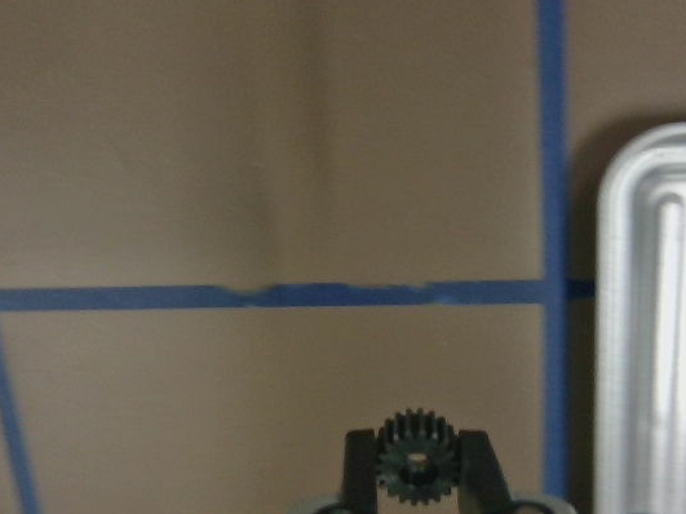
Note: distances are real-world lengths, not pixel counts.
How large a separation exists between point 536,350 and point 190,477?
0.183m

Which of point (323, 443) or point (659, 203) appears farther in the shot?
point (323, 443)

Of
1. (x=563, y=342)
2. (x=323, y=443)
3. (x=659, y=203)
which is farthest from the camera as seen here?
(x=323, y=443)

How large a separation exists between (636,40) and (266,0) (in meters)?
0.153

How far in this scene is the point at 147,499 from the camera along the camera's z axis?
0.315 metres

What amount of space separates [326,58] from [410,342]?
0.433 feet

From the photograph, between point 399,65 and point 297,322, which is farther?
point 297,322

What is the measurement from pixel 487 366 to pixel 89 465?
0.678 feet

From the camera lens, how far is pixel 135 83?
0.861ft

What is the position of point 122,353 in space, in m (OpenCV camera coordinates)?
(-0.106, 0.046, 0.294)

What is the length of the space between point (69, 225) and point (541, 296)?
0.715ft

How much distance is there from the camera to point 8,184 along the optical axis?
279 mm

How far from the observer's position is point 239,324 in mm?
284

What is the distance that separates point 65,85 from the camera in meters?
0.265

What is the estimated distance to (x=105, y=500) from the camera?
0.318 metres

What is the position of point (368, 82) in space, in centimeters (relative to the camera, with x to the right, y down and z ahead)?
(1.1, -7.4, 25.3)

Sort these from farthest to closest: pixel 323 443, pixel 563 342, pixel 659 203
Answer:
pixel 323 443 > pixel 563 342 > pixel 659 203

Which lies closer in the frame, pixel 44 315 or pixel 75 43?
pixel 75 43

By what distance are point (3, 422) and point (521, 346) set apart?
260 millimetres

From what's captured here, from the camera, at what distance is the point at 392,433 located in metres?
0.156

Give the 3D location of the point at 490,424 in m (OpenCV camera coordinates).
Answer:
(0.071, 0.080, 0.286)

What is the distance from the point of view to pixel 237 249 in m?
0.276

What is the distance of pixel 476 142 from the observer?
0.837 ft
